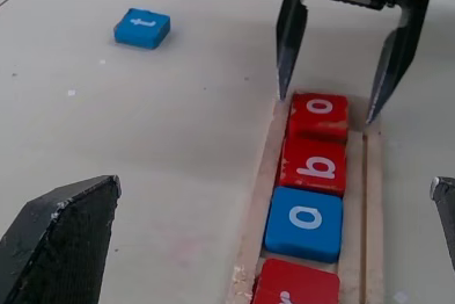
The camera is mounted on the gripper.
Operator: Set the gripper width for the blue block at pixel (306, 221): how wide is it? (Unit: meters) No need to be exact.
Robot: around 0.03 meters
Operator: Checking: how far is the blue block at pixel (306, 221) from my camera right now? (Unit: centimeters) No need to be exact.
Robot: around 20 centimeters
